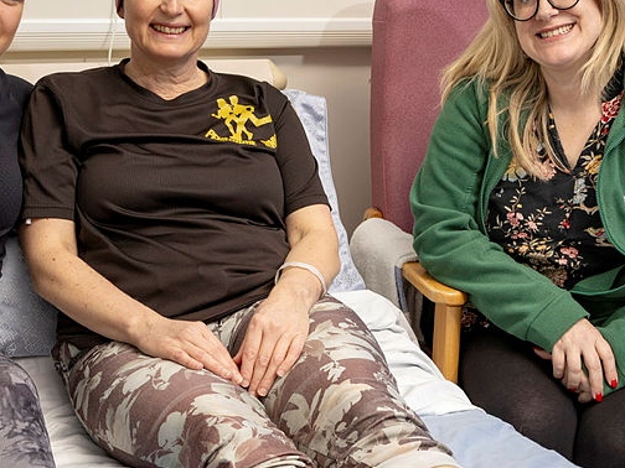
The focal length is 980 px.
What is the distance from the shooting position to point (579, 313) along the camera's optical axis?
6.40 feet

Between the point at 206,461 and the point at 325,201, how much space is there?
0.76m

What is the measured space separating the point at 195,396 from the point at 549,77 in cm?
105

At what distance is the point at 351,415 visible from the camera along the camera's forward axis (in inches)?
59.4

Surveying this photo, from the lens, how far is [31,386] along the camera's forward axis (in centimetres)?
152

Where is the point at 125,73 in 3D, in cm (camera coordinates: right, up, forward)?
(-38, 33, 197)

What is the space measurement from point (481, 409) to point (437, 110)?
0.90 metres

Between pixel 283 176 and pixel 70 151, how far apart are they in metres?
0.44

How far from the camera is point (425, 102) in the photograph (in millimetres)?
2526

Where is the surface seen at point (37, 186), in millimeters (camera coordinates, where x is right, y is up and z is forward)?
(-510, 88, 1795)

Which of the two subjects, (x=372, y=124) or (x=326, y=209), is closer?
(x=326, y=209)

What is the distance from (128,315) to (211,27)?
119cm

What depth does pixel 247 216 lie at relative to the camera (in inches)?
76.1

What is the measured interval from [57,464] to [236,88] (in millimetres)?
841

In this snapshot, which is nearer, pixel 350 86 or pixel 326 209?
pixel 326 209

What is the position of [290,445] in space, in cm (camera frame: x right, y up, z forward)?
(-3, -31, 144)

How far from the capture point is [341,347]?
1.65m

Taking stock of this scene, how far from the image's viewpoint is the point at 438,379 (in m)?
1.95

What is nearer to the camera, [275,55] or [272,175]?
[272,175]

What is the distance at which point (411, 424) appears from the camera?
4.92 feet

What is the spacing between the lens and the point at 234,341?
1.75m
